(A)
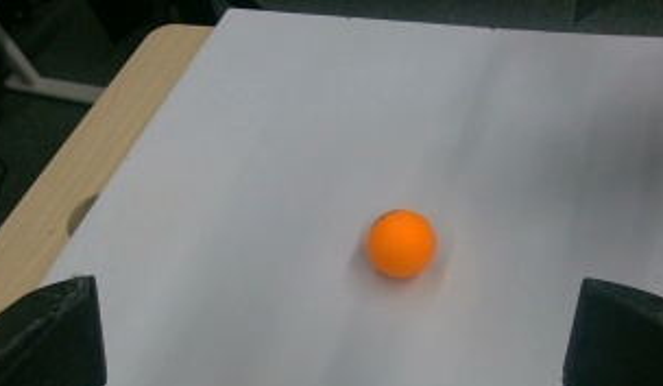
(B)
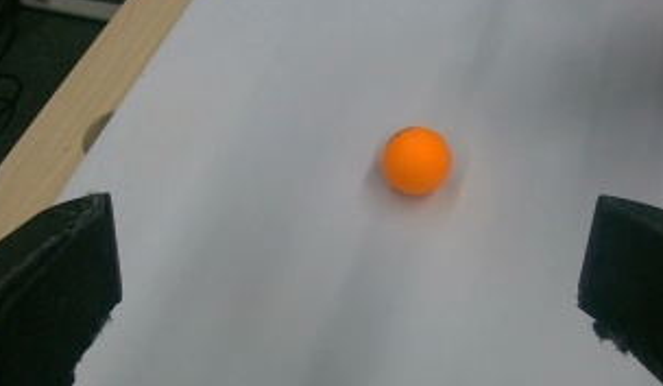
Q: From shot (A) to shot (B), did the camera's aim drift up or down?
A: Down
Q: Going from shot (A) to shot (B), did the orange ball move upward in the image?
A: Yes
